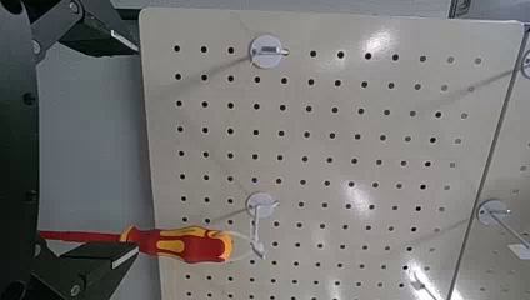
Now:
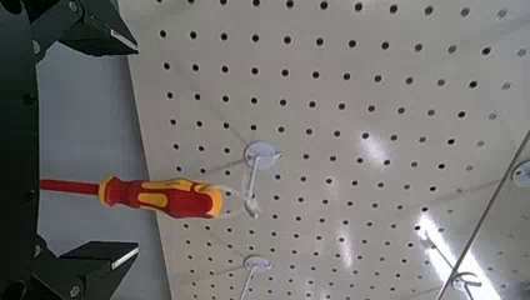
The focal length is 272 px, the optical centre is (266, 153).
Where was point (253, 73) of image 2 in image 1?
[254, 134]
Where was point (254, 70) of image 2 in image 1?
[255, 132]
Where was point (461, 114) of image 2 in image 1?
[428, 163]
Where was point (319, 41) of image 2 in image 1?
[308, 108]
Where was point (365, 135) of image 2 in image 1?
[351, 184]
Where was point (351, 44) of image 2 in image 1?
[334, 110]
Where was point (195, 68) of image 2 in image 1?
[205, 130]
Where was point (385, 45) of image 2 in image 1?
[361, 110]
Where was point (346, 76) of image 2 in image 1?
[332, 135]
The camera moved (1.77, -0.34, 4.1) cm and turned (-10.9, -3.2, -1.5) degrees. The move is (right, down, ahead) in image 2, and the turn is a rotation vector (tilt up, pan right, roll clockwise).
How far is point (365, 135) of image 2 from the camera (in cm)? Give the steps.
Match in image 1: (351, 184)
Lens distortion: small
Without the rotation = (351, 184) rotated by (10.9, 3.2, 1.5) degrees = (367, 135)
Disparity in x = 367 − 365 = 2 px, too small to triangulate
Estimated depth ≈ 27.8 cm
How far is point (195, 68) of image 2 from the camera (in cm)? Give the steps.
Match in image 1: (205, 130)
Lens distortion: small
Without the rotation = (205, 130) rotated by (10.9, 3.2, 1.5) degrees = (220, 75)
Disparity in x = 220 − 195 = 25 px
Pixels from centre = 220 − 266 = -46 px
Depth = (focal length × move right − pixels from centre × move ahead) ÷ disparity = (272 × 1.77 − (-46) × 4.1) ÷ 25 = (481.44 − (-188.6)) ÷ 25 = 670.04 ÷ 25 = 26.8 cm
